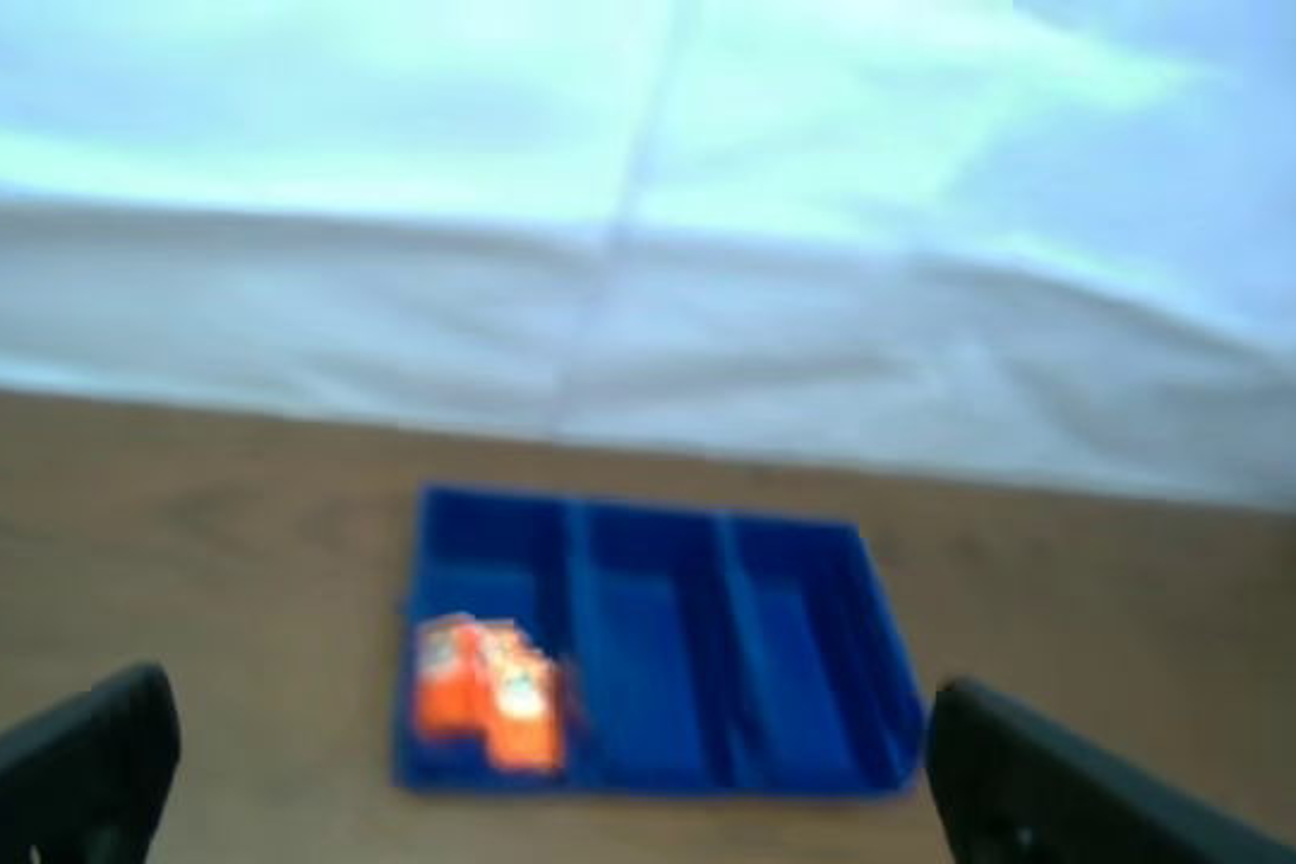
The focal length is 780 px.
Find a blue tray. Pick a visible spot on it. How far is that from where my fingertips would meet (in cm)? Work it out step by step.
Where the fingertips would meet: at (537, 722), depth ~ 9.6 cm
Blue tray: at (709, 613), depth ~ 51.5 cm
Forward = object depth - fingertip depth = 51.5 - 9.6 = 41.9 cm
Right of the fingertips ~ 11.5 cm
Down from the fingertips ~ 8.3 cm
Total distance = sqrt(forward**2 + right**2 + down**2) = sqrt(41.9**2 + 11.5**2 + 8.3**2) = 44.2 cm
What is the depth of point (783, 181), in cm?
47.5
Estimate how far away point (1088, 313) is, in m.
0.567
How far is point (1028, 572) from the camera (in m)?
0.675
